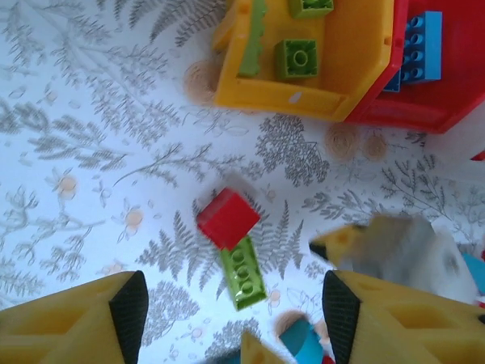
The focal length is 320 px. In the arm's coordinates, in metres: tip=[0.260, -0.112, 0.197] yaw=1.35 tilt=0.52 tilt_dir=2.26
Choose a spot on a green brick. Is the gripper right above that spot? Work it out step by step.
Green brick: pixel (242, 271)
Going straight down, the gripper lands at: (162, 201)
Error right in the picture ≈ 0.070 m
Error up in the picture ≈ -0.066 m
Picture right, in the arm's axes = (cos(yaw), sin(yaw)) = (cos(1.35), sin(1.35)) = (0.219, 0.976)
Picture up, in the arm's axes = (-sin(yaw), cos(yaw)) = (-0.976, 0.219)
Move = error right × picture right + error up × picture up = 0.070 × (0.219, 0.976) + (-0.066) × (-0.976, 0.219) = (0.080, 0.054) m
New position = tip + move = (0.260, -0.112) + (0.080, 0.054) = (0.340, -0.058) m
Length of the move = √(0.080² + 0.054²) = 0.097 m
Lined up (within 0.02 m)? 0.097 ≥ 0.02, so no
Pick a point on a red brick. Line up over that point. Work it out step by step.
Red brick: pixel (228, 217)
Going straight down, the gripper lands at: (162, 201)
Error right in the picture ≈ 0.049 m
Error up in the picture ≈ -0.011 m
Picture right, in the arm's axes = (cos(yaw), sin(yaw)) = (cos(1.35), sin(1.35)) = (0.219, 0.976)
Picture up, in the arm's axes = (-sin(yaw), cos(yaw)) = (-0.976, 0.219)
Move = error right × picture right + error up × picture up = 0.049 × (0.219, 0.976) + (-0.011) × (-0.976, 0.219) = (0.021, 0.045) m
New position = tip + move = (0.260, -0.112) + (0.021, 0.045) = (0.281, -0.067) m
Length of the move = √(0.021² + 0.045²) = 0.050 m
Lined up before the move (within 0.02 m)? 0.050 ≥ 0.02, so no
